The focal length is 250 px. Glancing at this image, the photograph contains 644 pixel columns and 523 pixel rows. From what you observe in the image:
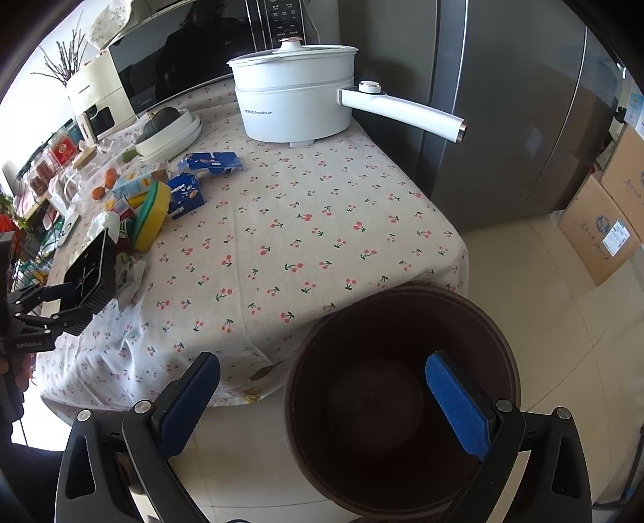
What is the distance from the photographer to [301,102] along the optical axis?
0.313 metres

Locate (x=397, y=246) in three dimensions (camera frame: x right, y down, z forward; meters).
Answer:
(0.079, -0.040, 0.257)

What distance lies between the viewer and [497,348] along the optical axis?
22.5 cm

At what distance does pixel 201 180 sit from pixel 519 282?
0.808m

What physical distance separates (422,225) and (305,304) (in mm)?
167

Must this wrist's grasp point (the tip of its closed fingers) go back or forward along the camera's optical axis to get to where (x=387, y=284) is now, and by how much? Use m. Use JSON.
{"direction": "forward", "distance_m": 0.108}

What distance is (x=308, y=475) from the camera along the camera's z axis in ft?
0.577

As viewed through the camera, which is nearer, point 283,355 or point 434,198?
point 283,355

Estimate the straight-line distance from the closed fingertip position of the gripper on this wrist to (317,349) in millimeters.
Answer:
131

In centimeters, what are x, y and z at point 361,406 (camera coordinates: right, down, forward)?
(7.5, 24.6, 44.8)

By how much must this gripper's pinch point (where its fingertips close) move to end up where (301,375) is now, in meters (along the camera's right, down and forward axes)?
(-0.024, 0.056, 0.107)

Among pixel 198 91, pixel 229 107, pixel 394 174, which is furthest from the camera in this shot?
pixel 229 107

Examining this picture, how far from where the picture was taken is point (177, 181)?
32.3 centimetres

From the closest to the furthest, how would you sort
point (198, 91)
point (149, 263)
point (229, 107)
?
point (149, 263)
point (198, 91)
point (229, 107)

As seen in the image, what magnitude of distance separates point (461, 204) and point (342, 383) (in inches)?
19.02

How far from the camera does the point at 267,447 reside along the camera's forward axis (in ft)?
1.378

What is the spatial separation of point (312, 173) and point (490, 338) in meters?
0.323

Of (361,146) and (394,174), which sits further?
(361,146)

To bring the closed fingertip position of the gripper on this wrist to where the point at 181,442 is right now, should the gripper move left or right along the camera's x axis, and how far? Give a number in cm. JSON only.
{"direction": "left", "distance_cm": 5.2}

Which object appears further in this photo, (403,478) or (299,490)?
(299,490)

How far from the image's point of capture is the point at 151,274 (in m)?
0.257

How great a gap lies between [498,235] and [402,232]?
0.588 meters

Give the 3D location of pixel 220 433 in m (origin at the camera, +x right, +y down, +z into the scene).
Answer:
(-0.225, 0.328, 0.435)

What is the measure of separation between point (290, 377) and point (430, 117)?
1.218 feet

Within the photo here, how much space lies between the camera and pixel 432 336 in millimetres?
319

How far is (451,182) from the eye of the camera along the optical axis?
0.434 m

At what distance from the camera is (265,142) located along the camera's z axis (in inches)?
15.20
